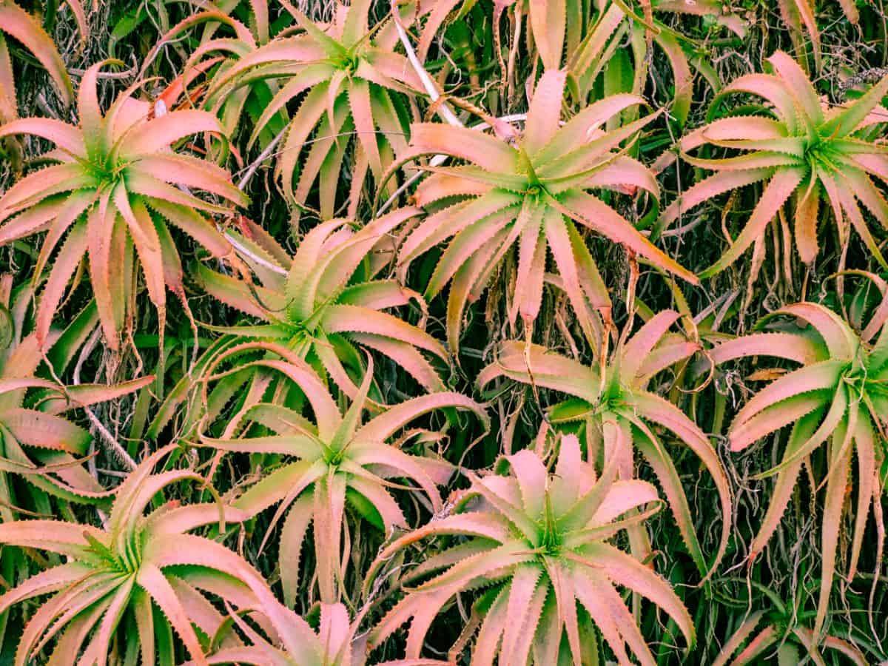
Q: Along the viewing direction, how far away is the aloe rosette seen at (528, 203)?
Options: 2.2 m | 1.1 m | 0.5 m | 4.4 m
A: 2.2 m
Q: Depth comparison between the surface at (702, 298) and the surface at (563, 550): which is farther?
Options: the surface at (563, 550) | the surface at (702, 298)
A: the surface at (702, 298)
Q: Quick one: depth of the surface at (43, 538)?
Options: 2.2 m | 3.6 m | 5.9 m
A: 2.2 m
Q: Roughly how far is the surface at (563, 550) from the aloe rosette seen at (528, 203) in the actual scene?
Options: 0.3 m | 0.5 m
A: 0.5 m
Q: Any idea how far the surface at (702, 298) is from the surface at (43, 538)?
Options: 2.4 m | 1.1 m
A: 1.1 m
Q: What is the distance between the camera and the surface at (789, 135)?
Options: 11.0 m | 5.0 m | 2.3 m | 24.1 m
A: 2.3 m
